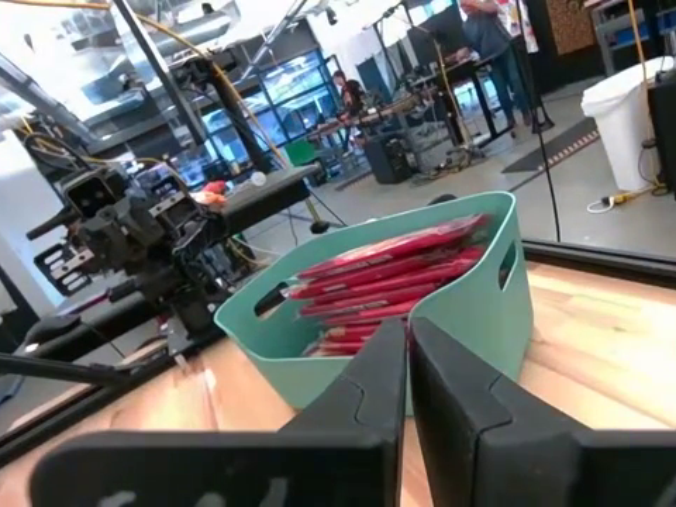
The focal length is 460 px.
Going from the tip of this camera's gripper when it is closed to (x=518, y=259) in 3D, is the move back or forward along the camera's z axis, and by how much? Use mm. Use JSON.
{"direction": "forward", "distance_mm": 243}

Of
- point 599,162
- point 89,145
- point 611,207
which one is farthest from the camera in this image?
point 89,145

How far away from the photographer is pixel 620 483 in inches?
1.34

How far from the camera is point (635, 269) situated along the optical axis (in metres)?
0.39

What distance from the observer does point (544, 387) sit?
0.33m

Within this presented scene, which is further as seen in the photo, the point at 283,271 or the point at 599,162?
the point at 599,162

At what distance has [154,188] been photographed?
62.1cm

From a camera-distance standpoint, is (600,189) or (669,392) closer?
(669,392)

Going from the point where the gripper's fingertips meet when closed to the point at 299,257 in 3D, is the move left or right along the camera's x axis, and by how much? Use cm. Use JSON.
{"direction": "left", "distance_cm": 6.2}

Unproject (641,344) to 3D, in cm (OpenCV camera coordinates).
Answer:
(22.9, 6.9, 32.6)

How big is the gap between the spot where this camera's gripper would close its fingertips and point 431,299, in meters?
0.18

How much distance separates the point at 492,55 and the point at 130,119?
12.516 feet

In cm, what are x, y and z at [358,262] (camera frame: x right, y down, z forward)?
(1.9, 0.8, 40.7)

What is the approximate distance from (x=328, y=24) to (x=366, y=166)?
1.62 metres

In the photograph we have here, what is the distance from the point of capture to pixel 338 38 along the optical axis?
5048 millimetres

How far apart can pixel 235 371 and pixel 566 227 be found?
2.26 meters

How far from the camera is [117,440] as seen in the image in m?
0.04

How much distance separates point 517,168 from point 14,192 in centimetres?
450.8

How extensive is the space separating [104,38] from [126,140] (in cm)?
104.6

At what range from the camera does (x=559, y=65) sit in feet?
16.22

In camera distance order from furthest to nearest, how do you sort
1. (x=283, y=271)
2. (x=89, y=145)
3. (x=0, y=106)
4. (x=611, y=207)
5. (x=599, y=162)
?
(x=89, y=145)
(x=0, y=106)
(x=599, y=162)
(x=611, y=207)
(x=283, y=271)

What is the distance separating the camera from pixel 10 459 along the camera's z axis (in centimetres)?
65.4

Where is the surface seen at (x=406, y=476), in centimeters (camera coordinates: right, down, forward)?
(4.9, 15.7, 31.7)

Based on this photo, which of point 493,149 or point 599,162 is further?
point 493,149

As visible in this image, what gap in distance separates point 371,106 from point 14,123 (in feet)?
11.31

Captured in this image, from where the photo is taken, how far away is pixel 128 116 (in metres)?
5.09

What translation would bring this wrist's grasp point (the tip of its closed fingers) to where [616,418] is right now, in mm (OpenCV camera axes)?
(162, 88, 172)
